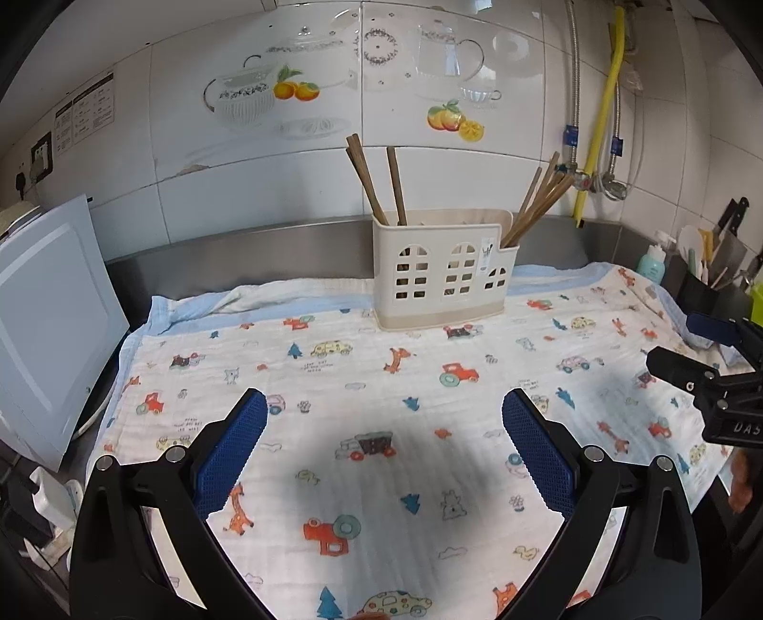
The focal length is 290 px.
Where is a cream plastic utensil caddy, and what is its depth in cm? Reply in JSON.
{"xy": [441, 270], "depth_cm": 34.5}
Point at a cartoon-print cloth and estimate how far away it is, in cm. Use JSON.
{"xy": [385, 489], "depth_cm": 20.9}
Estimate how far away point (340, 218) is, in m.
0.43
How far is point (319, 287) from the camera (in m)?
0.44
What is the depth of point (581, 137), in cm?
42.1
